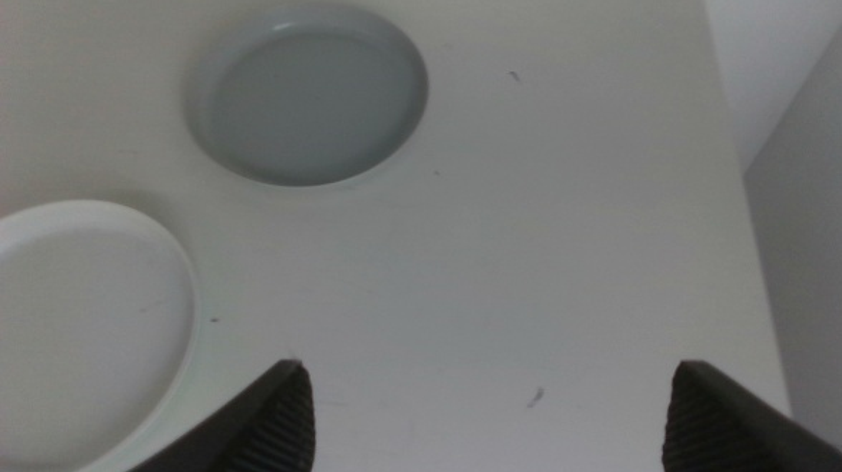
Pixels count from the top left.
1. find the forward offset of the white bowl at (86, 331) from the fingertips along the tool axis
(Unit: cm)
27 cm
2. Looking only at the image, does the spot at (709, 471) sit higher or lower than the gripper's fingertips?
lower
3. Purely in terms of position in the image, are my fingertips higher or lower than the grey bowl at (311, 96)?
lower
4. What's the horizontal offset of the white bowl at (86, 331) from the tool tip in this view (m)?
0.25 m to the left
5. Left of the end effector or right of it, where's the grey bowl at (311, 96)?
left
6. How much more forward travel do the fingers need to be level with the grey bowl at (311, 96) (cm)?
43 cm
